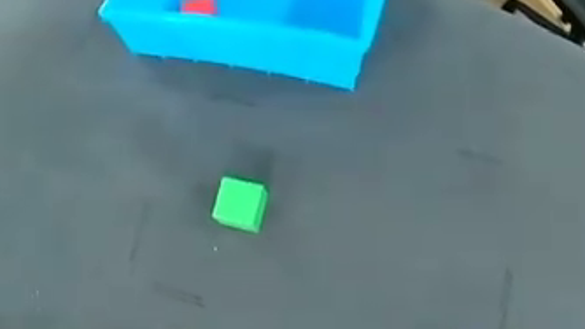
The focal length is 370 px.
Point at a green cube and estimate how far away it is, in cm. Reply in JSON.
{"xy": [242, 200], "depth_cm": 24.4}
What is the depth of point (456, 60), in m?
0.31
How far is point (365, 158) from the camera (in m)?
0.28
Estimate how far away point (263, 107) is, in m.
0.29
